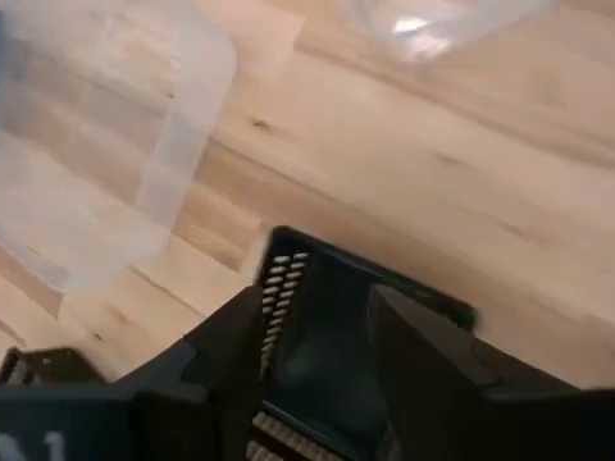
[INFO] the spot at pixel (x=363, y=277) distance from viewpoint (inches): 10.8
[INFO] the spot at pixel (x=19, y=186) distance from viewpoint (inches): 14.6
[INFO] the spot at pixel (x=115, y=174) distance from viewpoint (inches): 13.2
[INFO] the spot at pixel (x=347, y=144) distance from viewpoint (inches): 10.7
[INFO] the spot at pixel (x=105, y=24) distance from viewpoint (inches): 12.8
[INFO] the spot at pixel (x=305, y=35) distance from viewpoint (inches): 10.8
